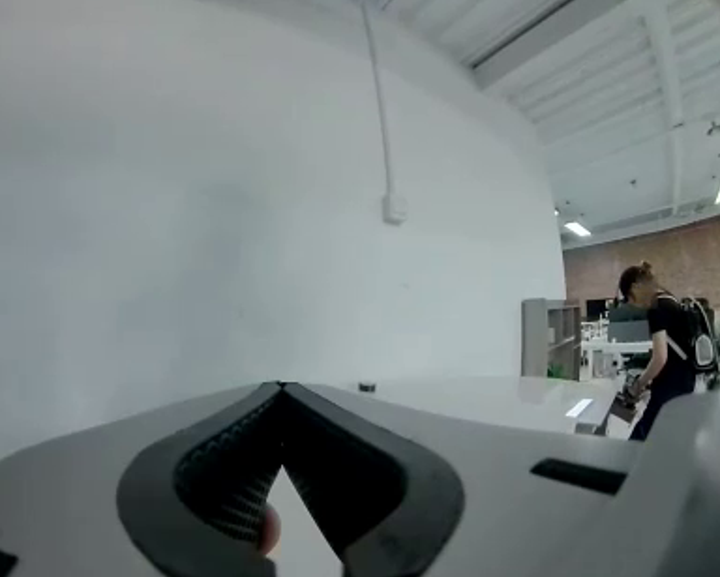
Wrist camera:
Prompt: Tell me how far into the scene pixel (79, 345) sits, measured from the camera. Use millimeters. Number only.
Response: 417

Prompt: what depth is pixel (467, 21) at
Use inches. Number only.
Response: 48.5

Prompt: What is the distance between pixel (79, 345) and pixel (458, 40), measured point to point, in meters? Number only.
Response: 2.283

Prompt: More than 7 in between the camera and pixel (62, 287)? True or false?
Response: true

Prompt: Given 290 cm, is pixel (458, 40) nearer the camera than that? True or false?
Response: true

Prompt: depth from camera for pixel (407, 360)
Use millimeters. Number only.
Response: 1013

